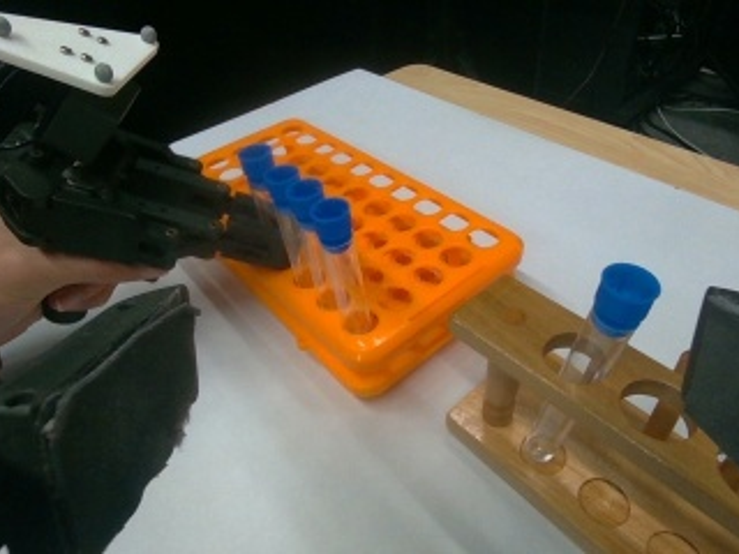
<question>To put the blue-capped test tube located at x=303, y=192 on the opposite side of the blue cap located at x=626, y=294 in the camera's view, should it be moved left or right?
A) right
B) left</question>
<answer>A) right</answer>
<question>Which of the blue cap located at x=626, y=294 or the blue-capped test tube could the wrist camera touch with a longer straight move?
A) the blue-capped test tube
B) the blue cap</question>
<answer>A) the blue-capped test tube</answer>
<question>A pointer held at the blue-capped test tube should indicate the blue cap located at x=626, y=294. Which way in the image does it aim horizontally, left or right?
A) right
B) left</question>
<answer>A) right</answer>
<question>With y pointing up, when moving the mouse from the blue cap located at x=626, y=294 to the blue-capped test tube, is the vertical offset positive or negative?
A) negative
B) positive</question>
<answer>B) positive</answer>
